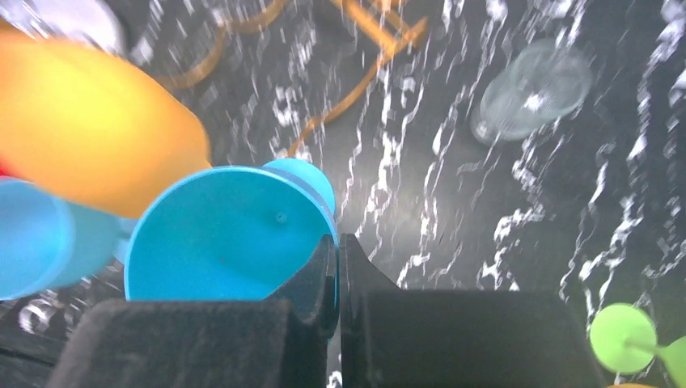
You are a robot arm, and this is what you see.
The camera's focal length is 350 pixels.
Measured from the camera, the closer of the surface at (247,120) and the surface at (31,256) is the surface at (31,256).
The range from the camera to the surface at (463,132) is 41.5 cm.
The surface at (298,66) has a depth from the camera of 42.0 cm.
